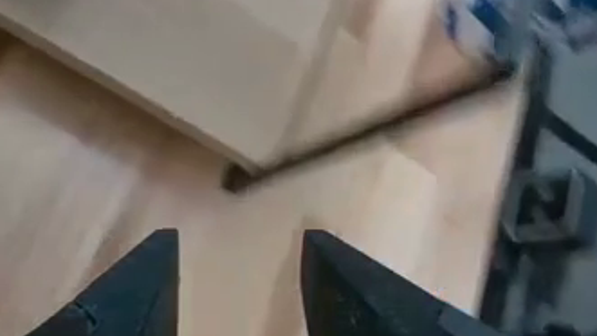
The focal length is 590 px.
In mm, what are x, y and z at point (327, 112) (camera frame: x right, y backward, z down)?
(16, -370, -34)

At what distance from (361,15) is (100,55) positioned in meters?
0.21

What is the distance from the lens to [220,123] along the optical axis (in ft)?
0.91

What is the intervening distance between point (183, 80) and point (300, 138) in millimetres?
102

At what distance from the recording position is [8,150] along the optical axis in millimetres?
265

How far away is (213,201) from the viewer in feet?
1.04

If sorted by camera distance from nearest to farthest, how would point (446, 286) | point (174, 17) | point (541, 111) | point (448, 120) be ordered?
point (174, 17) → point (446, 286) → point (448, 120) → point (541, 111)

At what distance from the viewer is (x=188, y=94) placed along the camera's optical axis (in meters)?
0.27

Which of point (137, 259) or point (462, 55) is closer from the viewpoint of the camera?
point (137, 259)

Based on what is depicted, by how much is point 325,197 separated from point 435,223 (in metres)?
0.08

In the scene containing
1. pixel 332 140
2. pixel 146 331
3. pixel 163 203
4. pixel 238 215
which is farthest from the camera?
pixel 238 215

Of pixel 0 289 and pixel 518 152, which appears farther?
pixel 518 152

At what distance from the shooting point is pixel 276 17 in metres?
0.31

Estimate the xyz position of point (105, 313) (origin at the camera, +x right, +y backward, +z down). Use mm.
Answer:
(-23, -68, 18)

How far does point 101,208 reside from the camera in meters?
0.28

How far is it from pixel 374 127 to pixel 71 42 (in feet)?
0.45

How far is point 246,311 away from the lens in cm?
31.1

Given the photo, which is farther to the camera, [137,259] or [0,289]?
[0,289]

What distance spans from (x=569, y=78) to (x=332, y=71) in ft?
0.90

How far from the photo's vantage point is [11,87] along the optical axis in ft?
0.89

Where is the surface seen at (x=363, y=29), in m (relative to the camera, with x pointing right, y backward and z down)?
(0.042, -0.403, -0.093)

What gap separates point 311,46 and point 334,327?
24.3cm

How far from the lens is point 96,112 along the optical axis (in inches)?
11.53
